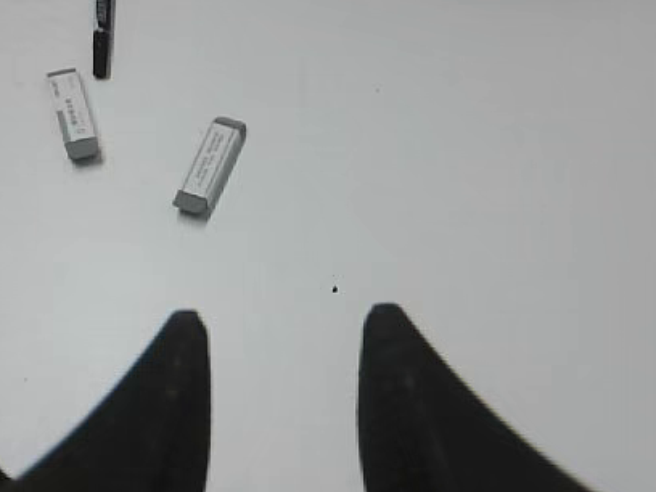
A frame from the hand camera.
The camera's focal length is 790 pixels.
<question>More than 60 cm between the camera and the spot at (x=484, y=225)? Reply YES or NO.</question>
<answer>NO.</answer>
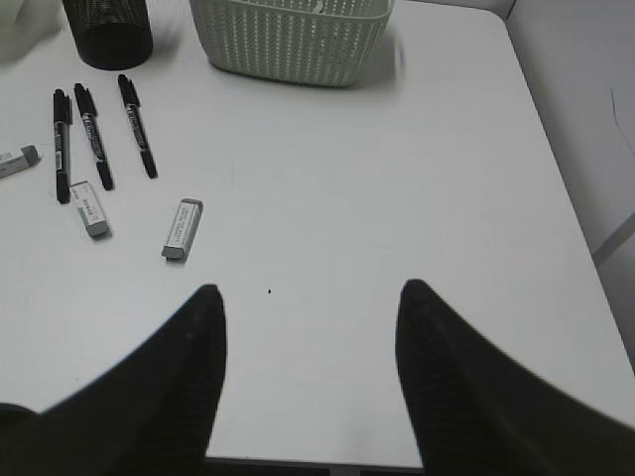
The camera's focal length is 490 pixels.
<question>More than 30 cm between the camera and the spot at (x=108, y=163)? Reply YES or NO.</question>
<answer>YES.</answer>
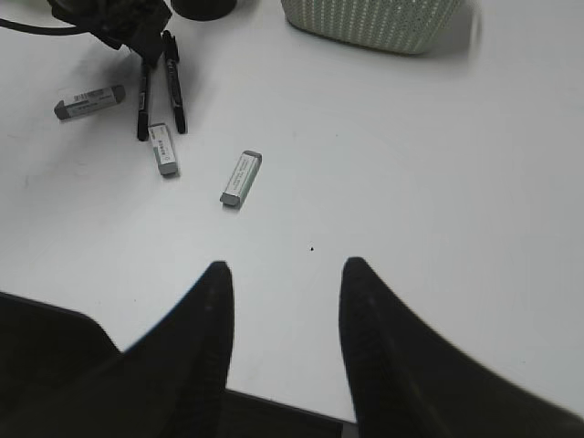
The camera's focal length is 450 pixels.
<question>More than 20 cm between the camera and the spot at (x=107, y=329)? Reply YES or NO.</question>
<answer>YES.</answer>
